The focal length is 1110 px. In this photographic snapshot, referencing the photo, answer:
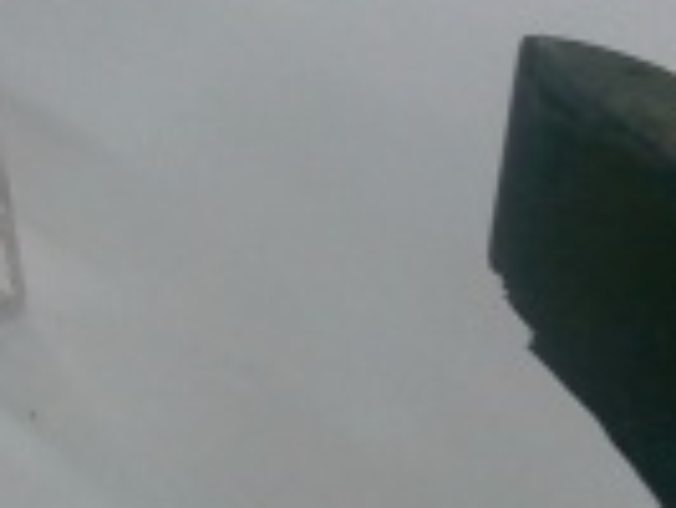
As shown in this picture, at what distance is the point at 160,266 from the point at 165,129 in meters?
0.044

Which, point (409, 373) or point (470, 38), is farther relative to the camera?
point (470, 38)

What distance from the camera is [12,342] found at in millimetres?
242

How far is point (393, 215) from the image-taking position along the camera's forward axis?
0.905 ft

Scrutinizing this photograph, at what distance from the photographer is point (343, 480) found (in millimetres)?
235

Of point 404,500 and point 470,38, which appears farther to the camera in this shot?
point 470,38

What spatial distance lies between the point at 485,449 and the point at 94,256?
9.5cm

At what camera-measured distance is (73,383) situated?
9.39 inches

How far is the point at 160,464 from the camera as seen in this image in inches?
9.08

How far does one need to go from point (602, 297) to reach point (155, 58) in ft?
0.735

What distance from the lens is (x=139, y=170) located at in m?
0.275

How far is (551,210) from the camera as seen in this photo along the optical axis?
0.325ft

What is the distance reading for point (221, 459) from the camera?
23.3 cm

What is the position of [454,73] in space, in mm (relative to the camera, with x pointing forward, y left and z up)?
(307, -30, 49)

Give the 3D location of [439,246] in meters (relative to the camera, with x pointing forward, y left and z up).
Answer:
(0.272, -0.022, 0.002)

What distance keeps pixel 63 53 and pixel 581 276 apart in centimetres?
22.8

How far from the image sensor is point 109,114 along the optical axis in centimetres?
28.6

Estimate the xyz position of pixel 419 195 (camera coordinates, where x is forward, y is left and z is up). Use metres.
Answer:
(0.281, -0.018, 0.015)

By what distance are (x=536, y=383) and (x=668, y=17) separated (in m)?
0.129

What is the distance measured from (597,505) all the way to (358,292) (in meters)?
0.064
